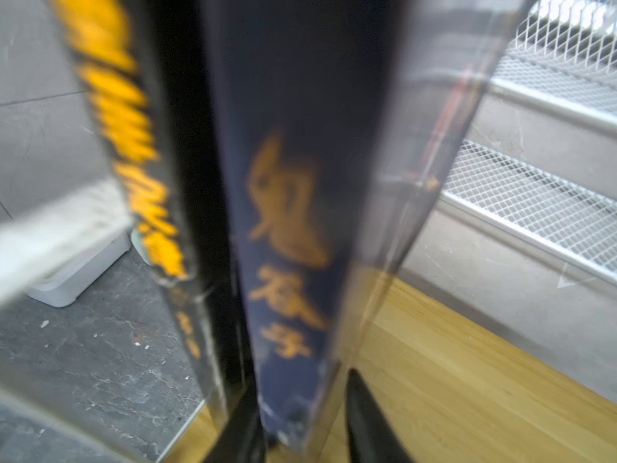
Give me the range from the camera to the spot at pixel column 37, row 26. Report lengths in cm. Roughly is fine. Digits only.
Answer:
39
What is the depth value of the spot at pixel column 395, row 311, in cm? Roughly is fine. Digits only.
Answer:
22
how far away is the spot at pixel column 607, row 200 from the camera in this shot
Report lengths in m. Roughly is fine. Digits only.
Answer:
0.25
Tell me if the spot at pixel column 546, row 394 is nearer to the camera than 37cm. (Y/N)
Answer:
Y
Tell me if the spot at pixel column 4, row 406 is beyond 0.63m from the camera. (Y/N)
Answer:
N
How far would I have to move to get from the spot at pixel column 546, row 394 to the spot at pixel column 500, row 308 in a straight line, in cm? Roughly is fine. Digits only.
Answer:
19
